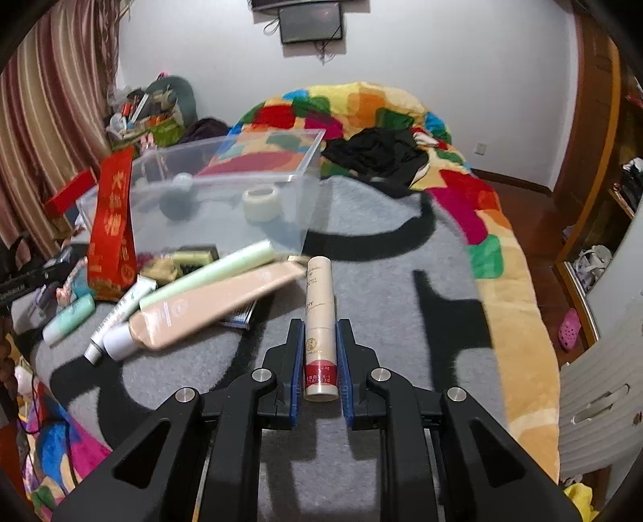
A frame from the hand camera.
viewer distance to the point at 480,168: 158.6cm.
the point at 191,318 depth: 13.3cm.
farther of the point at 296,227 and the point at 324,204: The point at 324,204.
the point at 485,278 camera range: 35.5cm.
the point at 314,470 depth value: 8.5cm.
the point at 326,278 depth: 13.5cm.
